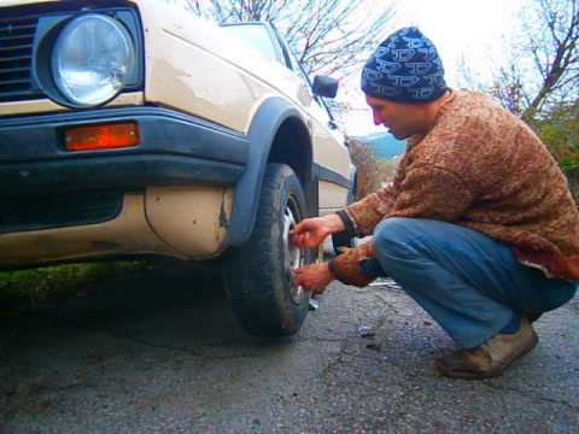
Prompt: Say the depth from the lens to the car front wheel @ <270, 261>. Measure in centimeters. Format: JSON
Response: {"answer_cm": 201.5}

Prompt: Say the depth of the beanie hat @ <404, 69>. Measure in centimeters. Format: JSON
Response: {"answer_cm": 195.6}

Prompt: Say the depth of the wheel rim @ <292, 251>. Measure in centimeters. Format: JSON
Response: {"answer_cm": 235.7}

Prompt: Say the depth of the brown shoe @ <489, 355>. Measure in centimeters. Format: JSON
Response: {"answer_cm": 198.3}

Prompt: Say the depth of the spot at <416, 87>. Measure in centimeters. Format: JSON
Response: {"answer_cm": 196.5}

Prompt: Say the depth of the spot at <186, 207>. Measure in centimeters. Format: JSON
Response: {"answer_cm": 177.5}

